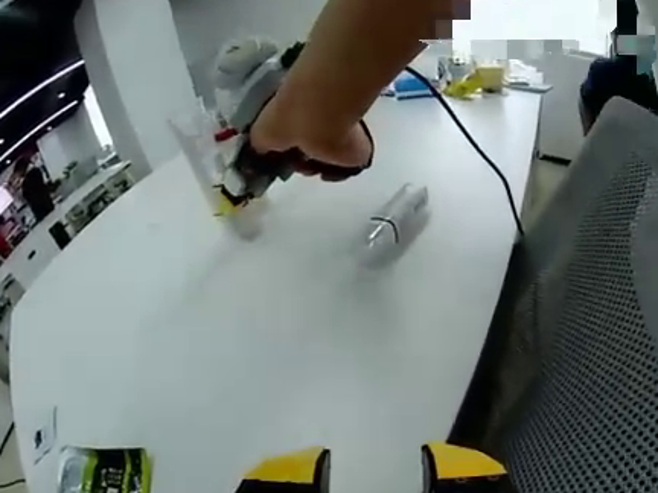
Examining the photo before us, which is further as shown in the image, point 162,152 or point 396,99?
point 162,152

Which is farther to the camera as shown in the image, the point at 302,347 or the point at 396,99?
the point at 396,99

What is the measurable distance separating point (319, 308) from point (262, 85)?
0.19 metres

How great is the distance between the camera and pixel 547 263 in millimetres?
206

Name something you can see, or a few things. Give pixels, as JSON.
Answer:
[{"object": "clear bottle", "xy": [395, 213]}, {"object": "black cable", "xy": [486, 160]}]

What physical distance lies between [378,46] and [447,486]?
19.7cm

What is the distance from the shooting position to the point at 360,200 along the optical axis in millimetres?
401

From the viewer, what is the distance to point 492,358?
0.635 feet

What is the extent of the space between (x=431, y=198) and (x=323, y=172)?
0.15m

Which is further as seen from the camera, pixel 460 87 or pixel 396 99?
pixel 396 99

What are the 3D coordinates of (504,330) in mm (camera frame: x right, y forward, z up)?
(130, 208, -60)

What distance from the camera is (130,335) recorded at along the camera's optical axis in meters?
0.31

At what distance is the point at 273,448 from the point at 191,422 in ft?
0.25

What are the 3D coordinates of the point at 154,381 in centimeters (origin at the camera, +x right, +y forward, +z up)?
(-16.6, 24.7, -11.4)

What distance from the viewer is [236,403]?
20.9 cm

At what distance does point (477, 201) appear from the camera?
340 millimetres

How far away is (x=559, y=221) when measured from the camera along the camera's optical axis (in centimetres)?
20.8

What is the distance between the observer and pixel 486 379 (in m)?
0.18
